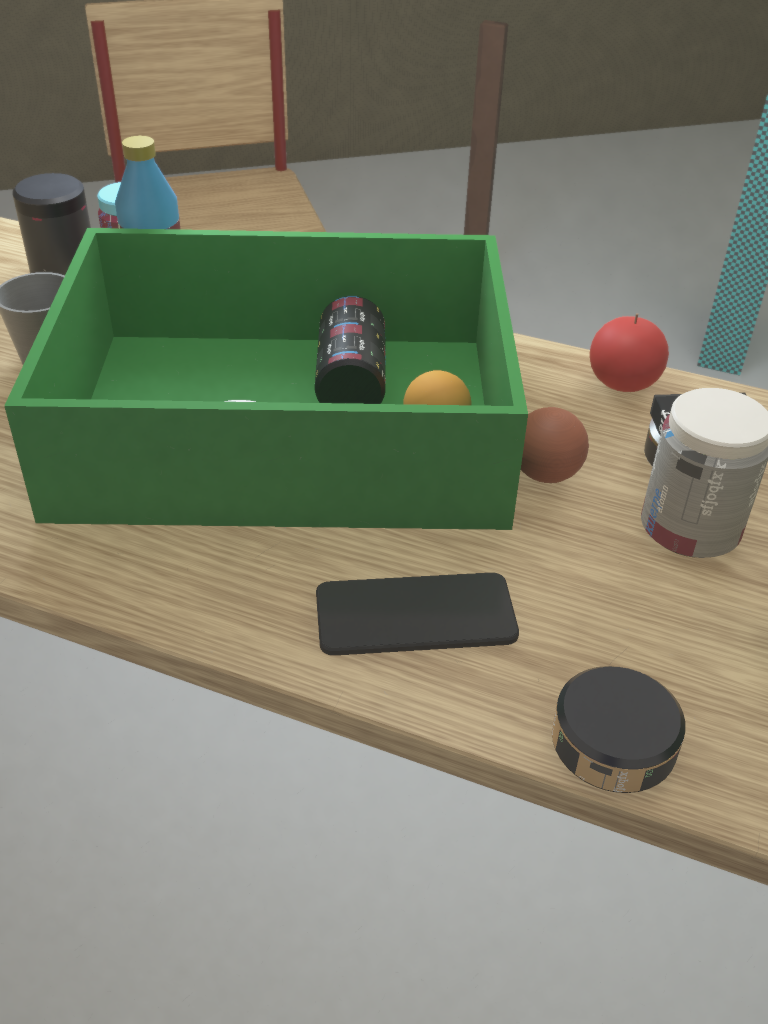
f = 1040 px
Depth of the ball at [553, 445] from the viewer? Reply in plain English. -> Close to 34.6 inches.
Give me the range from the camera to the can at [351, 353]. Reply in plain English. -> Close to 37.4 inches.
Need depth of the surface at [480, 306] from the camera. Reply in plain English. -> The camera is 41.6 inches from the surface at [480, 306].
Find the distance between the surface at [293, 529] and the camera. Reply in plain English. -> Roughly 34.3 inches.
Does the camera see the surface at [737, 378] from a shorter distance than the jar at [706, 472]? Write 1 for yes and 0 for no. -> 0
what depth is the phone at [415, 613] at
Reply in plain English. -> It's 31.1 inches away.
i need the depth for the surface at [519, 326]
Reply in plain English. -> It's roughly 113.2 inches from the lens.
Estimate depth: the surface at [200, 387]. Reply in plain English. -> 40.2 inches, roughly.
